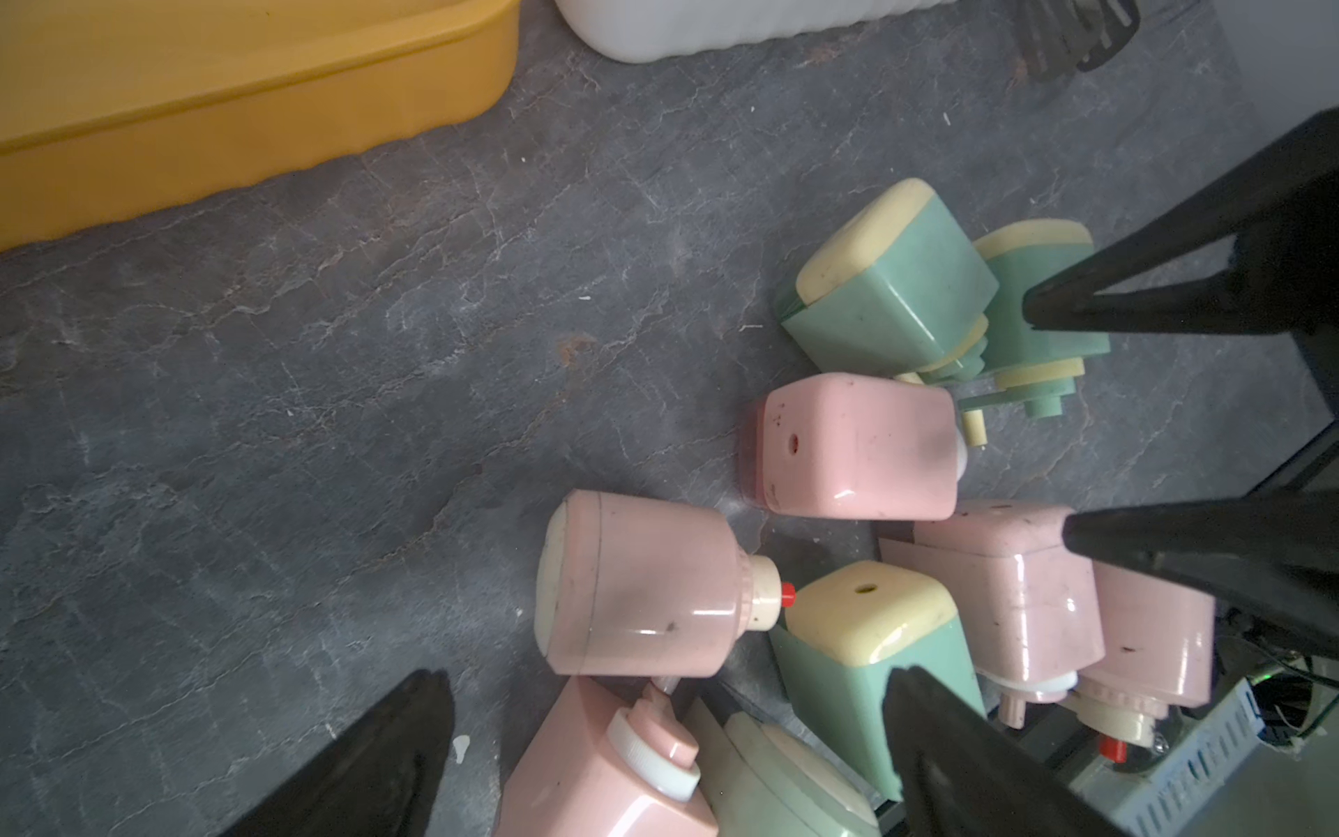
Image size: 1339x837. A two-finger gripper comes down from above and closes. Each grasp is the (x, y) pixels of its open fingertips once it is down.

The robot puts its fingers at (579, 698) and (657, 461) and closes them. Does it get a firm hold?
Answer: Yes

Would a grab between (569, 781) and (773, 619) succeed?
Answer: No

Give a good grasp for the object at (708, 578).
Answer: [[640, 687], [644, 468]]

